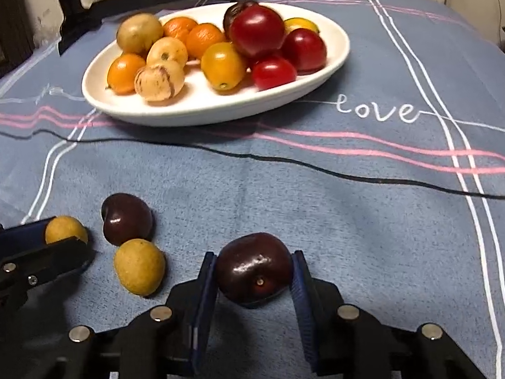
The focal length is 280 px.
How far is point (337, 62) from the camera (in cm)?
18.7
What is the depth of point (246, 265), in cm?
10.6
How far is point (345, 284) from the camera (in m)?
0.122
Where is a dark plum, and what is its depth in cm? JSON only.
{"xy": [254, 268], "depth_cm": 10.5}
